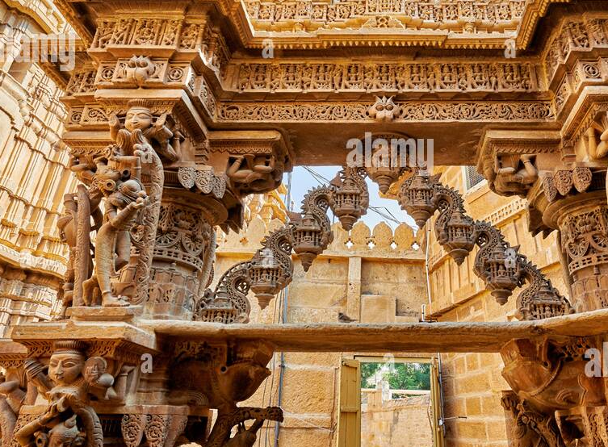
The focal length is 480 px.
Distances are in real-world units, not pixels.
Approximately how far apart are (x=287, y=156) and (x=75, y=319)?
83.1 inches

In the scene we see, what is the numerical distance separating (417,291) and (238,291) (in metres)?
6.42

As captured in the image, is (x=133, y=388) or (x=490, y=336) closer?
(x=490, y=336)

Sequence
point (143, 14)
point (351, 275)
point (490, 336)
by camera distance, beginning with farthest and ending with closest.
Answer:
1. point (351, 275)
2. point (143, 14)
3. point (490, 336)

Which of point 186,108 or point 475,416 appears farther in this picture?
point 475,416

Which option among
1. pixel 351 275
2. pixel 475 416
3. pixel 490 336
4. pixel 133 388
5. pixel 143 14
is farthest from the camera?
pixel 351 275

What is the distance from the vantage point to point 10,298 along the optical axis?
11.8 m

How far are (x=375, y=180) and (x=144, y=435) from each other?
98.9 inches

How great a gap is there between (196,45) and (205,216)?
142 cm

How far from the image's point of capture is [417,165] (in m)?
4.12

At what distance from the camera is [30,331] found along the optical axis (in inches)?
131

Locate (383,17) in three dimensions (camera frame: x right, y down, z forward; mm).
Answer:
(781, -2029, 4494)

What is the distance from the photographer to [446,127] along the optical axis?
4041 mm

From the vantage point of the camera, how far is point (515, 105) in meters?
3.93

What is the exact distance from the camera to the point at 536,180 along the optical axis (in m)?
3.79

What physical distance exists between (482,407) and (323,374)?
3.05 meters

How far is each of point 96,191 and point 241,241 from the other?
19.5ft

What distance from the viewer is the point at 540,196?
3.82 meters

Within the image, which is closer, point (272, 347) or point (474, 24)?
point (272, 347)

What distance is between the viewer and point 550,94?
384 cm

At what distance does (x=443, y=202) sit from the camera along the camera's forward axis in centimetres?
390

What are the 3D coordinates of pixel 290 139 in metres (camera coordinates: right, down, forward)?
(-0.10, -0.79, 4.51)

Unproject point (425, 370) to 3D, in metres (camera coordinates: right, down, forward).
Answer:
(5.92, 7.03, 22.62)
